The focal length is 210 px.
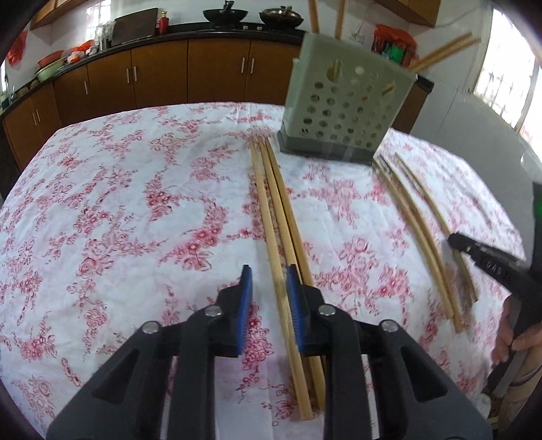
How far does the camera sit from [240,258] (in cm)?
14.3

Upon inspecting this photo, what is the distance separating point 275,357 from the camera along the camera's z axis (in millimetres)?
104

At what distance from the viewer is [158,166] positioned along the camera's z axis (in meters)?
0.19

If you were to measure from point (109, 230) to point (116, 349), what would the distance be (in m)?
0.10

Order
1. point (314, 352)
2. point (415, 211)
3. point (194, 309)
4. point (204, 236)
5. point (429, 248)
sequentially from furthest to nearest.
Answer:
point (415, 211), point (429, 248), point (204, 236), point (194, 309), point (314, 352)

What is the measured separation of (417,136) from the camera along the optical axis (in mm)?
1452

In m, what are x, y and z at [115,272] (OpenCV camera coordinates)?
(-0.110, 0.037, 0.116)

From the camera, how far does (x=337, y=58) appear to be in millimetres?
142

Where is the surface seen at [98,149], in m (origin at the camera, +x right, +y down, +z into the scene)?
(-0.230, -0.096, 0.196)

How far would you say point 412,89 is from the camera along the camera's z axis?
3.847 feet

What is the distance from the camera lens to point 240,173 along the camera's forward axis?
200 millimetres

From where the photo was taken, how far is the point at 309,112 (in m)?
0.20

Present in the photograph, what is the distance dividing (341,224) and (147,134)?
0.26 meters

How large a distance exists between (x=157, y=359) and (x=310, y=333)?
5.7 cm

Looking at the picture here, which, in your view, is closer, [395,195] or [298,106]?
[298,106]

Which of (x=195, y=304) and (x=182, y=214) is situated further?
(x=182, y=214)

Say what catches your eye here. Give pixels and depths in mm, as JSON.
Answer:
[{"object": "pale green perforated utensil holder", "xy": [342, 112], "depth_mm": 194}, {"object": "table", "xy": [119, 203], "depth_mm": 152}]

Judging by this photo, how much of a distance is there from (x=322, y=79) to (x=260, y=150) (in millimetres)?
107
